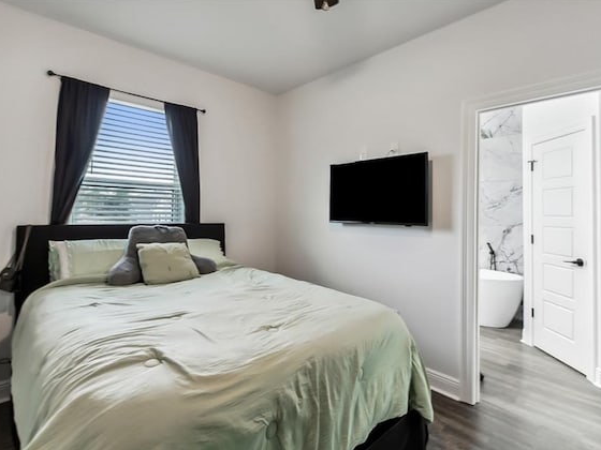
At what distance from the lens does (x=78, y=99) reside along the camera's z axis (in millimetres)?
2493

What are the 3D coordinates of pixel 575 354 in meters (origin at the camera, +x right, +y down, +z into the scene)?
(2.43, 1.14, 2.66)

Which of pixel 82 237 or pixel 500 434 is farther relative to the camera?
pixel 82 237

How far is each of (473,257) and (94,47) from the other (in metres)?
3.49

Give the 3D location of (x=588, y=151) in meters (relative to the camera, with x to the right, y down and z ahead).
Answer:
(2.52, -0.64, 2.63)

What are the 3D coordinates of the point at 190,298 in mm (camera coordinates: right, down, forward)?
(-664, 444, 1848)

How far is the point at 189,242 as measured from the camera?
286 centimetres

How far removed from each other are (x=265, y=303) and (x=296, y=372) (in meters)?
0.67

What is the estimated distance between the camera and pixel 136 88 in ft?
9.31

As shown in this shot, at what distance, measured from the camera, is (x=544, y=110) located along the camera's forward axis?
130 inches

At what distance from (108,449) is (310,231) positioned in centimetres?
287

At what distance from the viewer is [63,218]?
7.96 ft

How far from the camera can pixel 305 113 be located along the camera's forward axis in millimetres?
3558

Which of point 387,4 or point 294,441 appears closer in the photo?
point 294,441

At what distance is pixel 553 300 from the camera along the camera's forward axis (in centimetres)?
300

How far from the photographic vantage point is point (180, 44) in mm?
2725

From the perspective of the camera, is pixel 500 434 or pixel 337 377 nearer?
pixel 337 377

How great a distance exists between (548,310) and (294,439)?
128 inches

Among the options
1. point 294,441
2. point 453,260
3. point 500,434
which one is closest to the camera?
point 294,441

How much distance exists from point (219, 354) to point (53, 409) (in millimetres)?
485

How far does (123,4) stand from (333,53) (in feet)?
5.55

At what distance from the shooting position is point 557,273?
2.97m

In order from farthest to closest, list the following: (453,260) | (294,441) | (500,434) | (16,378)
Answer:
(453,260) > (500,434) > (16,378) > (294,441)
